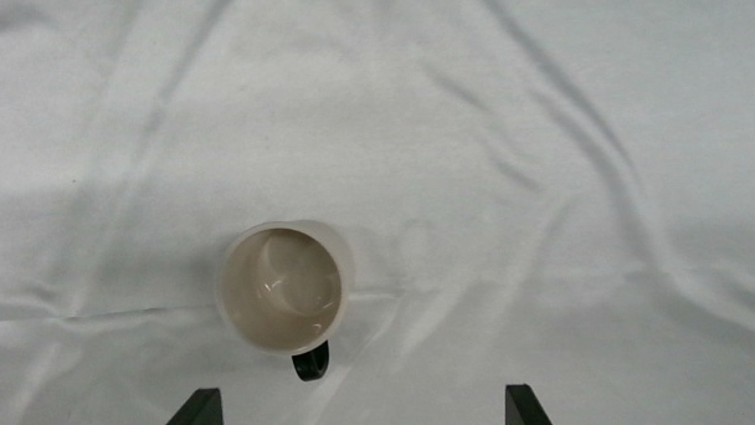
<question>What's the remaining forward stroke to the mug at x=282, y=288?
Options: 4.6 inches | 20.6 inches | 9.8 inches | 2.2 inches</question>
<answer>9.8 inches</answer>
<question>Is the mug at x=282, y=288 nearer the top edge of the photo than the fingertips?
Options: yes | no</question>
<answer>yes</answer>
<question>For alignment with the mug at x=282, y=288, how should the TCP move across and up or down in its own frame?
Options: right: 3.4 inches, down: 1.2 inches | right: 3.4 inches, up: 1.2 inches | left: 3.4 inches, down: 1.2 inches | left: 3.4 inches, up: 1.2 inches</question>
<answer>left: 3.4 inches, down: 1.2 inches</answer>
